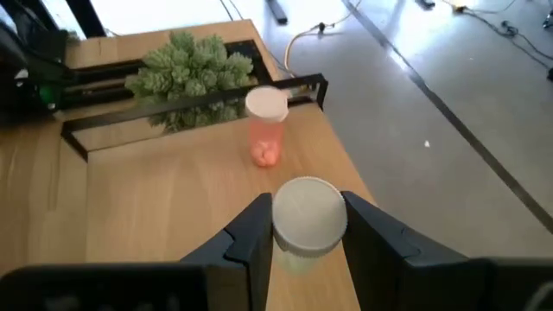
[INFO] required jaw opening for the pink bottle at pixel (265, 98): 24 millimeters
[INFO] est. distance the pink bottle at pixel (265, 98) to the round white cap at pixel (309, 215): 106 millimeters
[INFO] sensor-to-pink bottle at pixel (265, 98) distance: 180 millimeters
[INFO] estimated depth of the round white cap at pixel (309, 215): 92 millimeters
